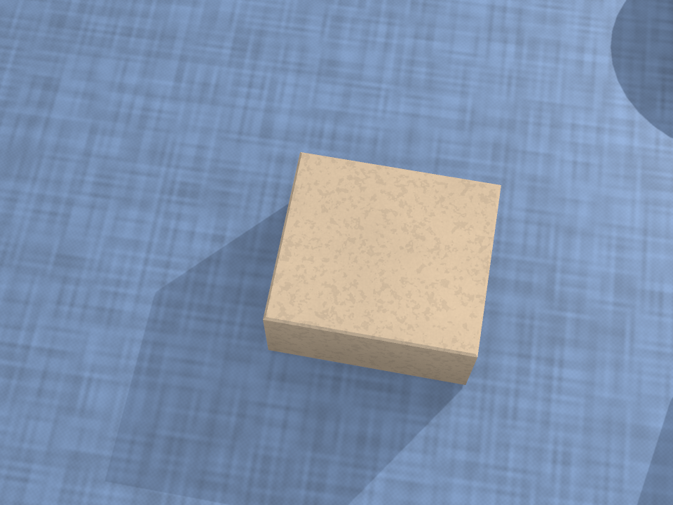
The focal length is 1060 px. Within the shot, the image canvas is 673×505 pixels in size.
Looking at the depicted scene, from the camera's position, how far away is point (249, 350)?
0.371 m

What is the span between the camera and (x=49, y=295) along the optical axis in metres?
0.378

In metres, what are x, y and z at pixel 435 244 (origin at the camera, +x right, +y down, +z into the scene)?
(0.033, -0.003, 0.350)

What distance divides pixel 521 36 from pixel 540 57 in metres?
0.012

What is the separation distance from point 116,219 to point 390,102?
113 millimetres

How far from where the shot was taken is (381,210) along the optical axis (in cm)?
35.5

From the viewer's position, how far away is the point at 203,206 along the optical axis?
392mm

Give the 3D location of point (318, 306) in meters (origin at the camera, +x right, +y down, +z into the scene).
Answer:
(-0.006, 0.017, 0.341)

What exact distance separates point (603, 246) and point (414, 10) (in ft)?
0.400

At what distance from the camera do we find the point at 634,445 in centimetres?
35.9

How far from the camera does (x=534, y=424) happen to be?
1.185 feet

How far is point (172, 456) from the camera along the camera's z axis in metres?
0.356

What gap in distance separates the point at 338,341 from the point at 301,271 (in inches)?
1.03

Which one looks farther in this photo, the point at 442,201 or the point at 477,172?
the point at 477,172

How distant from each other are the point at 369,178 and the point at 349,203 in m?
0.012

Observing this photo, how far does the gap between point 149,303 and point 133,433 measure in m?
0.047

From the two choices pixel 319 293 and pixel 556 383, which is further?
pixel 556 383

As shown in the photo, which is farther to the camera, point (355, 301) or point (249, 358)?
point (249, 358)

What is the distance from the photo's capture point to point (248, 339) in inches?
14.66

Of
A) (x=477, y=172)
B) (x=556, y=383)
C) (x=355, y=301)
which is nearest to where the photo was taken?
(x=355, y=301)

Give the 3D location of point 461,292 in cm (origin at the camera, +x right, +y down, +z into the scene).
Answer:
(4.1, 1.3, 34.3)

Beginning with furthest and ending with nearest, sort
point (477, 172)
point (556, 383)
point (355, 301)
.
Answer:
point (477, 172)
point (556, 383)
point (355, 301)

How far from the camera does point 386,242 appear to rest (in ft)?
1.149
